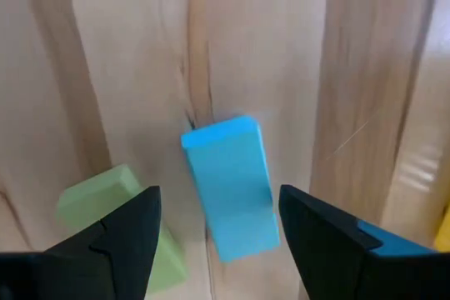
Seen from the wrist camera, the teal bar is offset from the fingertips by 4 mm right.
The light green block is located 49 mm from the end effector's fingertips.
